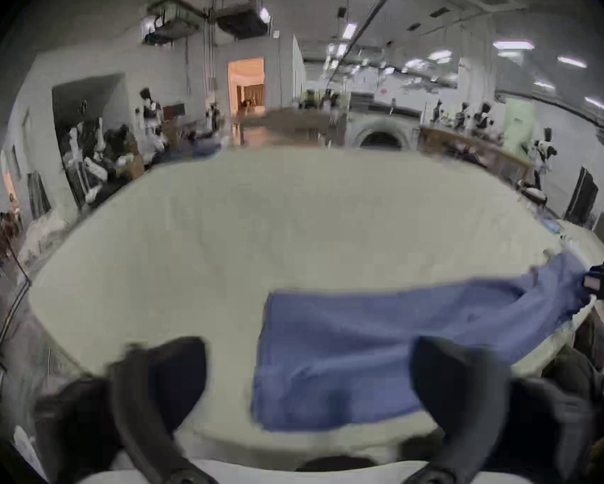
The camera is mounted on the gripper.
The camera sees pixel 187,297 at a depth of 0.245 meters.
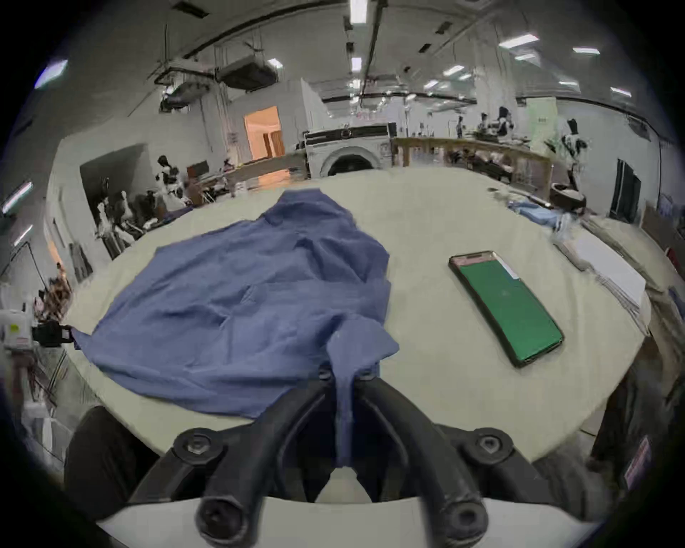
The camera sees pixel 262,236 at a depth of 0.354 meters.
